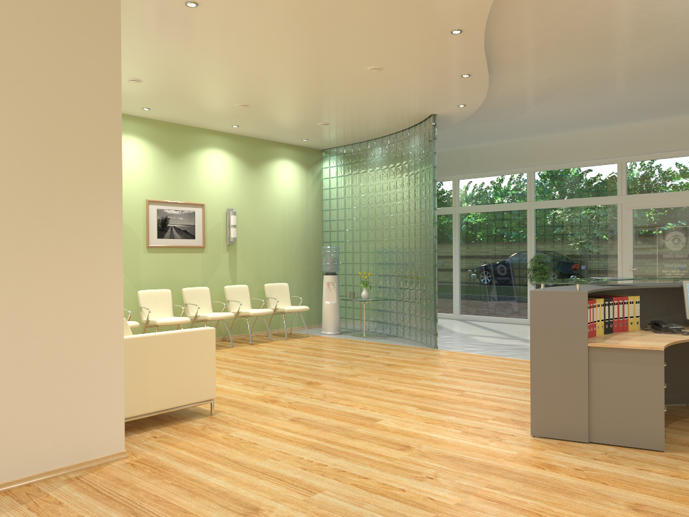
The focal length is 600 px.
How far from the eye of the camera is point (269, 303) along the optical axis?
393 inches

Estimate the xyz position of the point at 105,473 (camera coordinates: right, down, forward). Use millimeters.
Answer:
(-1481, 1335, 3705)

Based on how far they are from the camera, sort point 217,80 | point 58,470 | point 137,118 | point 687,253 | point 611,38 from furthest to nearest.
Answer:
point 687,253
point 137,118
point 217,80
point 611,38
point 58,470

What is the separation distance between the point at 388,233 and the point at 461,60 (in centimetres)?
418

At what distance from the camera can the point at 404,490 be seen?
3406 millimetres

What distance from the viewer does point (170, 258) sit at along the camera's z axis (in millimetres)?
8896

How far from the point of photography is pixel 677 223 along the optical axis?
9.67m

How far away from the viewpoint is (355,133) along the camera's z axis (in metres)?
9.82

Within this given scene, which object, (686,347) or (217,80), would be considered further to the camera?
(217,80)

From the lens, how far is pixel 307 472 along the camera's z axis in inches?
146

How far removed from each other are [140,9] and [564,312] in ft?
13.4

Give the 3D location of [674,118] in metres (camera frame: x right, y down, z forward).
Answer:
(5.30, -2.24, 9.58)

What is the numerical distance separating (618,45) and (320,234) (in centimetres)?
632

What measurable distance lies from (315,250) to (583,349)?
735 cm

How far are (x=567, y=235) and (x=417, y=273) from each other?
345 centimetres

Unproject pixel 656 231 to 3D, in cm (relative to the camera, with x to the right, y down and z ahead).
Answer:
(517, -44, 989)

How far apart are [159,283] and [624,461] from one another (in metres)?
6.73

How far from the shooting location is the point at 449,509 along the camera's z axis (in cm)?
315

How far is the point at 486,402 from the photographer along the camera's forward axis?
5404mm

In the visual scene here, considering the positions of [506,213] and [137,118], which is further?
[506,213]

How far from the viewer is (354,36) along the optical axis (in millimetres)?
5457

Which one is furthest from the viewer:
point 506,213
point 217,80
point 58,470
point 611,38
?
point 506,213
